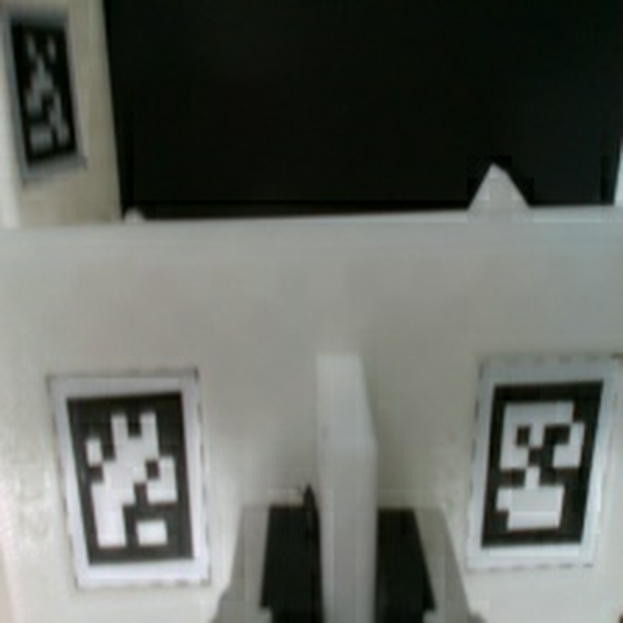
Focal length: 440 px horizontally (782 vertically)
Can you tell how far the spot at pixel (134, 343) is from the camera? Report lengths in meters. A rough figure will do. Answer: 0.08 m, roughly.
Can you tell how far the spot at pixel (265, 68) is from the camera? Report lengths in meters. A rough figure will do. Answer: 0.14 m, roughly.
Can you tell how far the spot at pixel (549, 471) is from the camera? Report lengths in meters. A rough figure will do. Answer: 0.08 m, roughly.
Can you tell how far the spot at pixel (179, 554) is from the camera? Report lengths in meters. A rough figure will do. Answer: 0.08 m, roughly.
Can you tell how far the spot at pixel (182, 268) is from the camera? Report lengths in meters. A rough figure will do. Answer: 0.07 m, roughly.
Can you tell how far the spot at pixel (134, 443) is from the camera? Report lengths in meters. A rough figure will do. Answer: 0.08 m, roughly.
